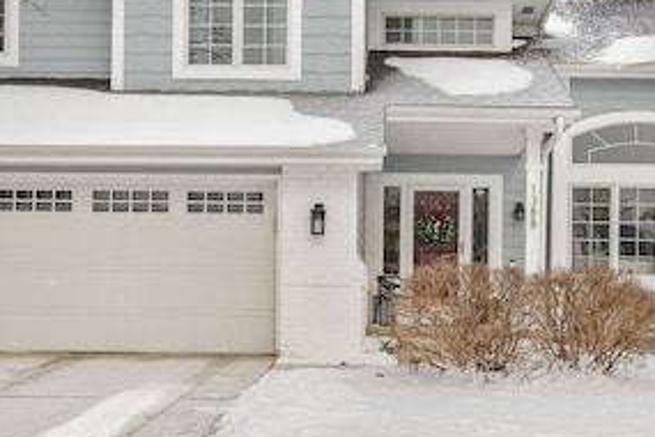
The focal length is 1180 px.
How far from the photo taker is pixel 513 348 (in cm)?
1044

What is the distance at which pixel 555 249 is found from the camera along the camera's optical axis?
55.4ft

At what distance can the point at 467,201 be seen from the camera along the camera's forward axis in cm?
1665

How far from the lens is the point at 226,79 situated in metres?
14.2

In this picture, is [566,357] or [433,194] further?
[433,194]

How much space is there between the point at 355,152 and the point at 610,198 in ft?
19.5

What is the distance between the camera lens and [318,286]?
12889mm

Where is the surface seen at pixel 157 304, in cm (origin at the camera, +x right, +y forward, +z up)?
(-192, 1329, -97)

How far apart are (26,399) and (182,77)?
562 centimetres

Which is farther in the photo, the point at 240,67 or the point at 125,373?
the point at 240,67

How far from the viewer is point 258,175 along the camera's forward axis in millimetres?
13063

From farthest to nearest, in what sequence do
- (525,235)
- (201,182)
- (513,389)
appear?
(525,235) > (201,182) > (513,389)

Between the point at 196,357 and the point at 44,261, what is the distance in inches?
81.1

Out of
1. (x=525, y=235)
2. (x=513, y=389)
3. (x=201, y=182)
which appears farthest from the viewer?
(x=525, y=235)

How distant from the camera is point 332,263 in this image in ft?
42.2

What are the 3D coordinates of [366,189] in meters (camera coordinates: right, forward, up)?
(0.54, 16.53, 0.40)

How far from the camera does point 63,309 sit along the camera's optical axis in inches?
522

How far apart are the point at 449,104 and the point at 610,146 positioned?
13.3 ft

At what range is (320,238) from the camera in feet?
42.1

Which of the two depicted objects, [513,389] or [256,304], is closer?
[513,389]

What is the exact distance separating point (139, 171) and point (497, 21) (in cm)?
614

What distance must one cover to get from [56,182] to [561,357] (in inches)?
235

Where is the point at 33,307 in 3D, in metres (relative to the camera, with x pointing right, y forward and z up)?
(-3.32, 13.24, -1.00)
